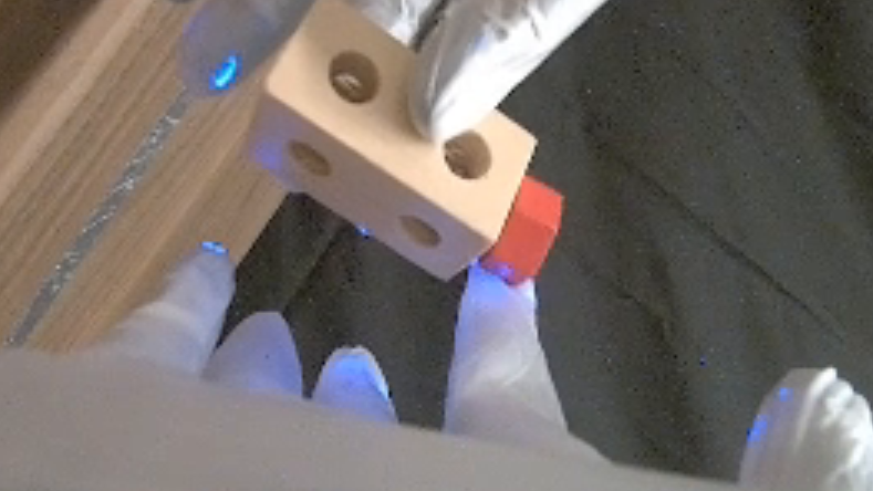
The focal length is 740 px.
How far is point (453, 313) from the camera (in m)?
0.624
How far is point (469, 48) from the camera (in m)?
0.177
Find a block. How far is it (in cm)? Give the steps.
Pixel: (426, 194)
Edges: (274, 63), (503, 228)
Apparent span = √((503 - 274)² + (228 - 63)²) = 282 px
Real span ≈ 6.6 cm
Distance = focal length × real span / apparent span = 740 × 6.6 / 282 = 17.3 cm
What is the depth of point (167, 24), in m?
0.309
